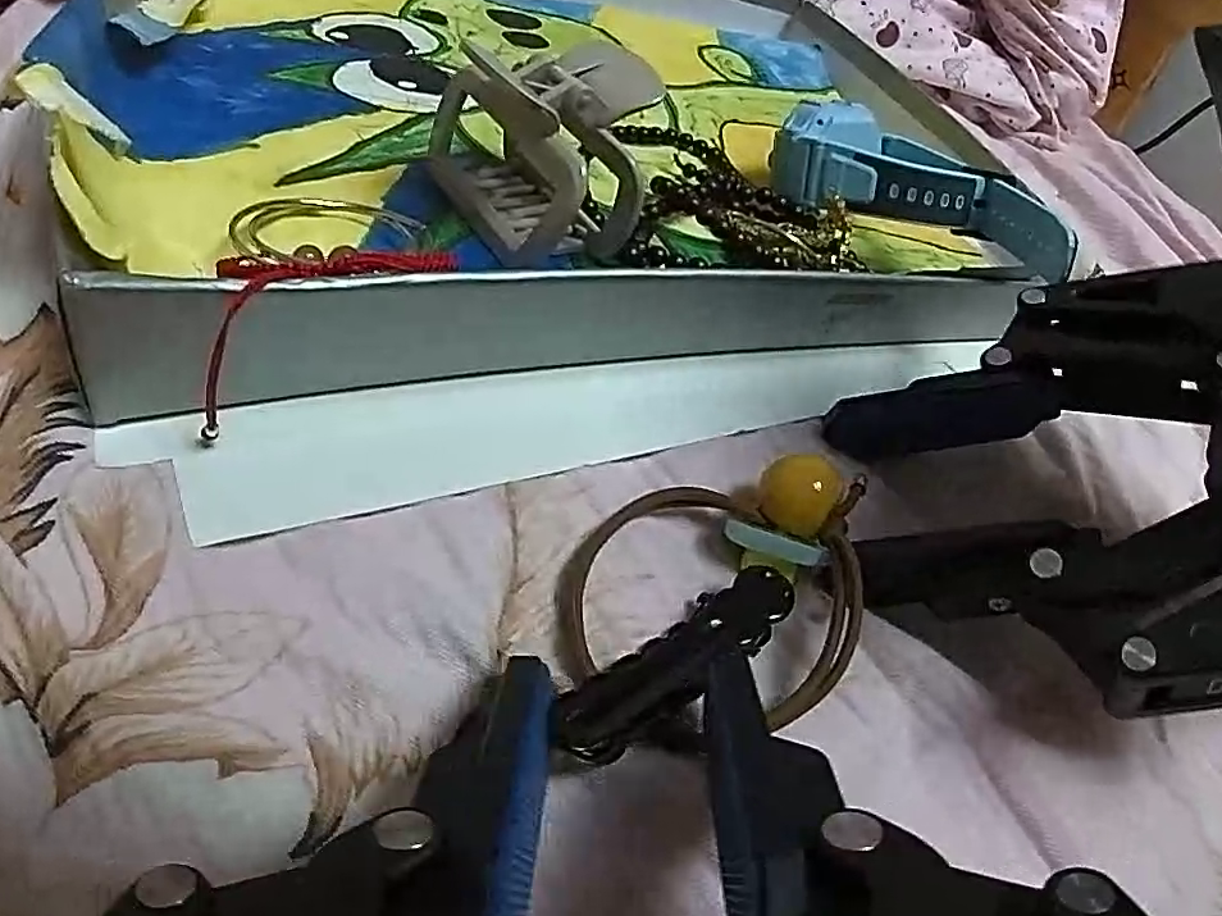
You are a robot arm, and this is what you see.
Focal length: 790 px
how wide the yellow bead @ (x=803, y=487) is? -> 1.6 cm
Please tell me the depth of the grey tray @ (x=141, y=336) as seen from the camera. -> 11.7 cm
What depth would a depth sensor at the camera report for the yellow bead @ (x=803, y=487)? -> 15.7 cm
